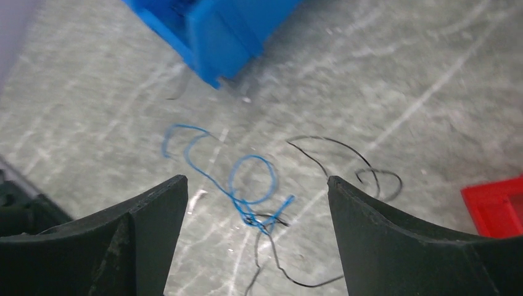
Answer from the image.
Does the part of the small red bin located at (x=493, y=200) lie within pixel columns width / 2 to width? yes
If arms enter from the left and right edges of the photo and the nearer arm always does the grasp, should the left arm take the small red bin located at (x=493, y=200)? no
